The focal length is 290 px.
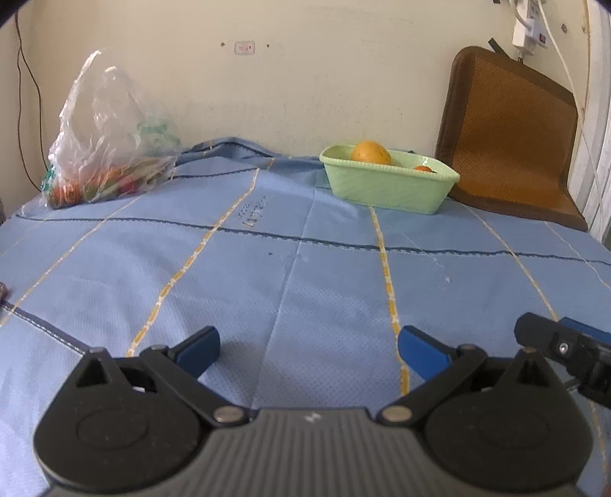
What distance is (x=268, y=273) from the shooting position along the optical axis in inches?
8.43

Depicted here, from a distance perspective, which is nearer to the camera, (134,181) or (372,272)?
(372,272)

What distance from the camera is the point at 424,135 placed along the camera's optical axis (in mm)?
451

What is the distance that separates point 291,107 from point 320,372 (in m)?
0.433

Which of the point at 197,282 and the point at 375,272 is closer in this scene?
the point at 197,282

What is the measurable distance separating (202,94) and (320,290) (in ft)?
1.395

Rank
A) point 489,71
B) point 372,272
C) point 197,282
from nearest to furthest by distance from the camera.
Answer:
1. point 197,282
2. point 372,272
3. point 489,71

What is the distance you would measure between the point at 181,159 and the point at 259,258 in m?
0.328

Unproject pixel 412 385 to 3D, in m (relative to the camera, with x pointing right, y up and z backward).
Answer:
(0.054, -0.066, -0.137)

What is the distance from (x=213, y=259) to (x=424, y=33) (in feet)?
1.601

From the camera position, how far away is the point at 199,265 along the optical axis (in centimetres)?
21.8

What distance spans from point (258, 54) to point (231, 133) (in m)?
0.150

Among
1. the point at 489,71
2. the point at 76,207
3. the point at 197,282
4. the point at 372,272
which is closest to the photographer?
the point at 197,282

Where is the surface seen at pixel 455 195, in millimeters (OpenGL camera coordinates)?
(230, 110, -410)

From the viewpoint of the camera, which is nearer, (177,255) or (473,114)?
(177,255)

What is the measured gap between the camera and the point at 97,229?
0.852 ft

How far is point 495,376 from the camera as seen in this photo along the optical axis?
77mm

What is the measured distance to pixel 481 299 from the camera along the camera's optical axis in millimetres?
196

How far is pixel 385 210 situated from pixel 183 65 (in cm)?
42.3

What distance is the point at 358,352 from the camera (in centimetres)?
15.7

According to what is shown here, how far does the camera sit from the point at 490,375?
7.7 cm

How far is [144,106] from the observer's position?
341 mm

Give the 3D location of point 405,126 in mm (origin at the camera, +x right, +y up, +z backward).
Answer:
(165, 242, -445)
